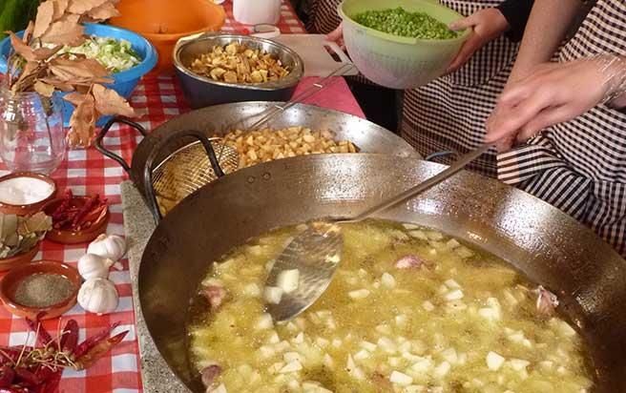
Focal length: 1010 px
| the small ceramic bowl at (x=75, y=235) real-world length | 0.10 metres |
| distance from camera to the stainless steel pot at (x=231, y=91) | 1.73 metres |
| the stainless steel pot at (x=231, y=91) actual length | 0.22 metres |
